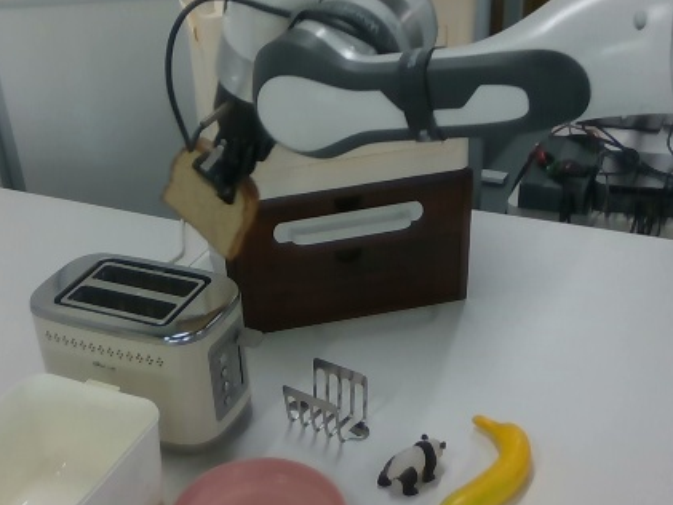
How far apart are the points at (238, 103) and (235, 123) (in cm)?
2.2
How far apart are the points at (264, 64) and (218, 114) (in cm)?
19.5
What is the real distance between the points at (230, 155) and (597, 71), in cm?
40.6
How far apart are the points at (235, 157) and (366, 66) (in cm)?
28.6
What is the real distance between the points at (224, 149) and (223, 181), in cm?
4.1
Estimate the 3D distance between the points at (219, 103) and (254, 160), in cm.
10.2
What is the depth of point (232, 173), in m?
1.007
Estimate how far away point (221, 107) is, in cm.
92.9
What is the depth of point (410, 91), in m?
0.692
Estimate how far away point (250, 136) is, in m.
0.936
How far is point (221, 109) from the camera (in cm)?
93.0
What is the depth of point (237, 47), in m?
0.852
